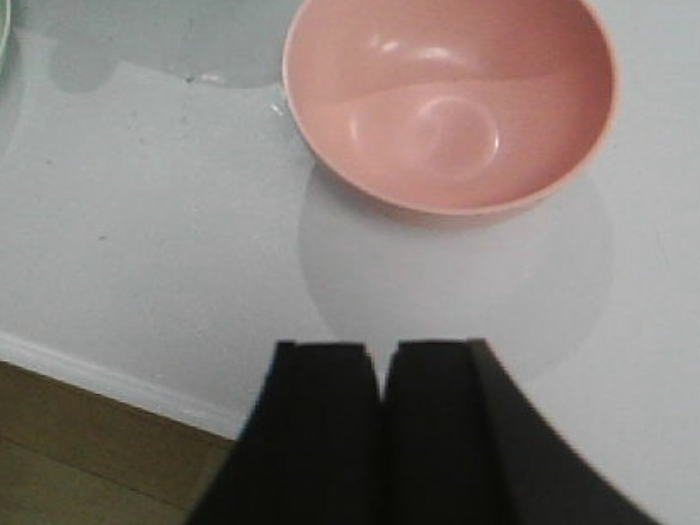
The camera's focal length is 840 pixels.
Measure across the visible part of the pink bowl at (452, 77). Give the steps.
Physical size: about 13.6 cm
Edges: (283, 76), (615, 76)
Size in the image = 615 - 283 = 332 px
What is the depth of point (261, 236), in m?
0.363
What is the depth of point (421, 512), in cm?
8.0
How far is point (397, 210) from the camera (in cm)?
31.0
